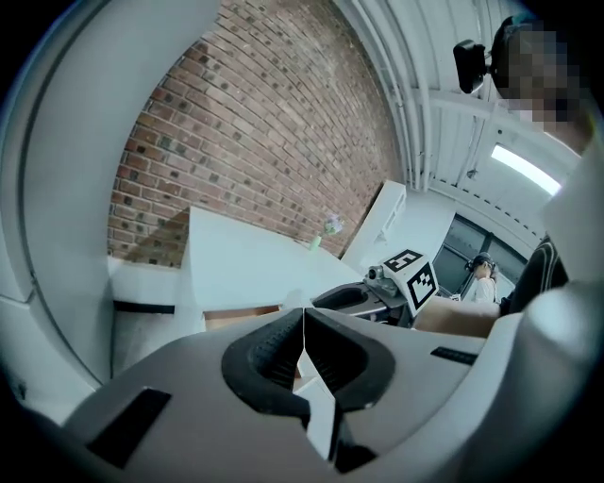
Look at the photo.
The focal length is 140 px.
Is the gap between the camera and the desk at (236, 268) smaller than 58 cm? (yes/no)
Yes

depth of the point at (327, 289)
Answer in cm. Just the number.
64.5

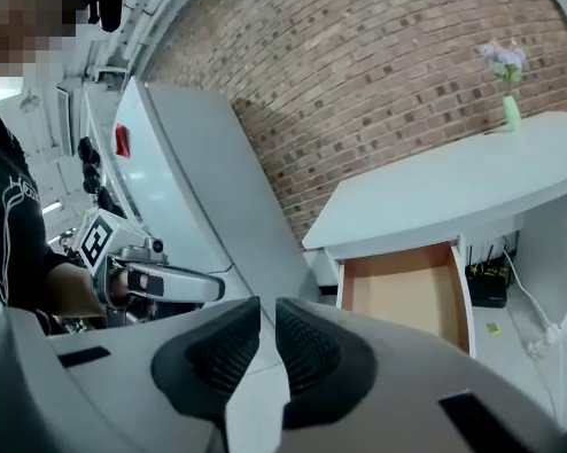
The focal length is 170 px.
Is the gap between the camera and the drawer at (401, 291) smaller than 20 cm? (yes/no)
No

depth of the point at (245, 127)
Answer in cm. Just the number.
98.4

